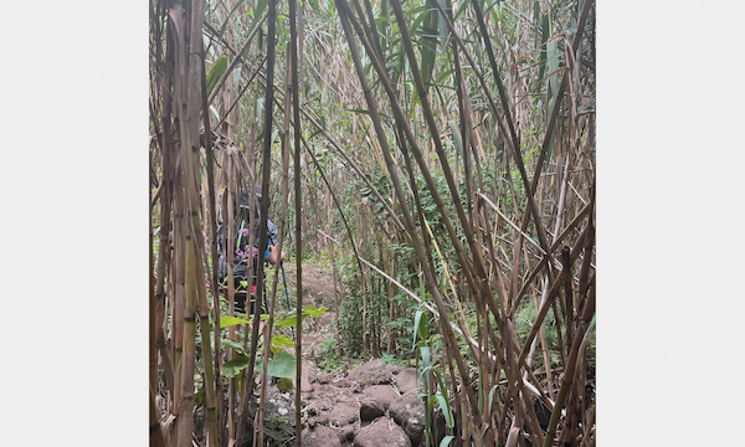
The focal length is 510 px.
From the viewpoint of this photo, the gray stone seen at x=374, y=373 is 294.3 cm away.
